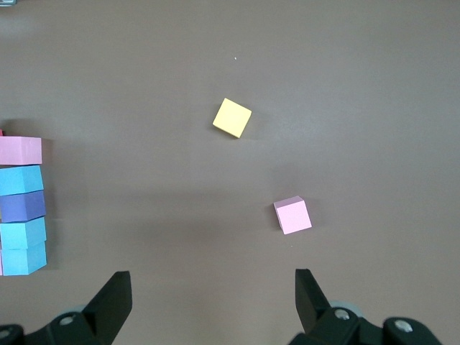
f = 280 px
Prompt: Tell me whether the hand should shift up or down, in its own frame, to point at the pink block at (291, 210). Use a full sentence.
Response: In the gripper frame, pointing straight at the pink block at (291, 210) requires the gripper to move down.

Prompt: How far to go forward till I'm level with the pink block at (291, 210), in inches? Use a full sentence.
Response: Ignoring sideways offset, the pink block at (291, 210) is ahead of the fingertips along the gripper's axis by 16 in.

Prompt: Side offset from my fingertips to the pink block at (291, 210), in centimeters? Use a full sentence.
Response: The horizontal offset in the image from the tool tip to the pink block at (291, 210) is 14 cm to the right.

